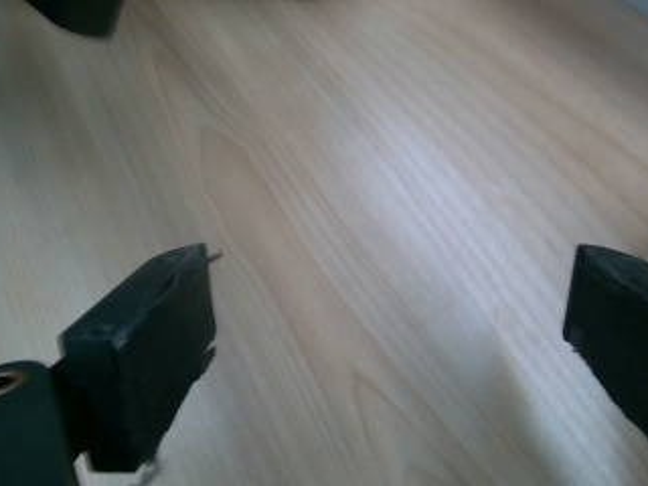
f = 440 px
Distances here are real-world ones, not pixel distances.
Question: What is the direct line distance between the spot at pixel (456, 203) and the spot at pixel (15, 39)? Tell me briefly.
Answer: Roughly 0.266 metres in a straight line.

Question: i need the depth for the spot at pixel (561, 416)
Tell me briefly.
Answer: 0.127 metres or so.

Question: How far is it from the spot at pixel (104, 199) over to the spot at pixel (561, 416)? Tell me briefly.
Answer: About 0.197 metres, straight-line.

